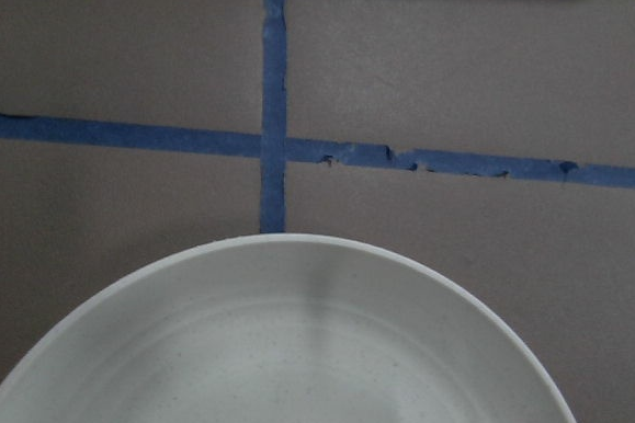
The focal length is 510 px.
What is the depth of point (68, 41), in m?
0.20
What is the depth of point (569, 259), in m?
0.21
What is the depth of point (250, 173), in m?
0.20
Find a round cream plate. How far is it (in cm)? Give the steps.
Position in the image: (242, 351)
Opposite edges: (7, 379), (550, 379)
Span in pixels = 550 - 7 = 543 px
Physical span: about 17.2 cm
Depth = focal length * physical span / span in pixels = 510 * 17.2 / 543 = 16.2 cm
